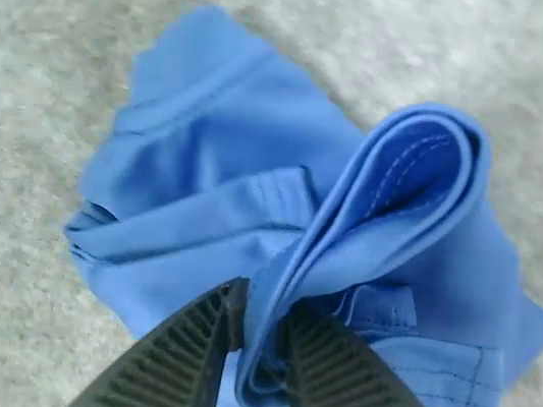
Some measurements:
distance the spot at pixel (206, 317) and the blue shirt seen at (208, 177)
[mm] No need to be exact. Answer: Roughly 61 millimeters.
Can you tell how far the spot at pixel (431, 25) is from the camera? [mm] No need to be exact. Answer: Roughly 168 millimeters.
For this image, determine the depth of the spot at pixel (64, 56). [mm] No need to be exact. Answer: Roughly 169 millimeters.
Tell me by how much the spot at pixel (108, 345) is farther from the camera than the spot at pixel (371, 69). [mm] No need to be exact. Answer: Roughly 26 millimeters.
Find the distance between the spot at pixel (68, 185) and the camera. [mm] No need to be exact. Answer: Roughly 181 millimeters.
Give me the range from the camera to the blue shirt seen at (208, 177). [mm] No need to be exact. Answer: Roughly 163 millimeters.
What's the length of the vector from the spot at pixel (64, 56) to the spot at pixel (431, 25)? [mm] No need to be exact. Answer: Roughly 133 millimeters.
